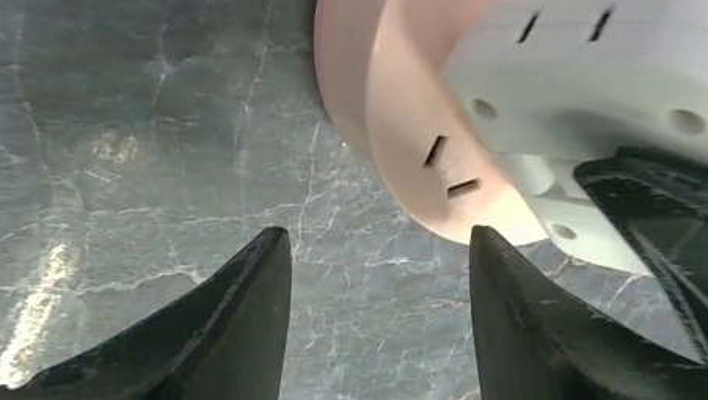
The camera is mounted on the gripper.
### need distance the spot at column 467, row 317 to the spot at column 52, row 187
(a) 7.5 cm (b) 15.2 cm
(b) 15.2 cm

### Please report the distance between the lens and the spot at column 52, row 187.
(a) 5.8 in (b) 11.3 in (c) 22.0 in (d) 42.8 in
(a) 5.8 in

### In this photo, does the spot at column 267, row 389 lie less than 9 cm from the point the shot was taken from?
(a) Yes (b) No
(b) No

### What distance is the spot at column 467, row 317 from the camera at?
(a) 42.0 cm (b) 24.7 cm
(b) 24.7 cm

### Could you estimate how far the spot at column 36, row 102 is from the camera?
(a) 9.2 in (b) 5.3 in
(b) 5.3 in

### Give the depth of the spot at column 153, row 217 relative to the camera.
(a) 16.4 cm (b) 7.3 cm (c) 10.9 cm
(a) 16.4 cm

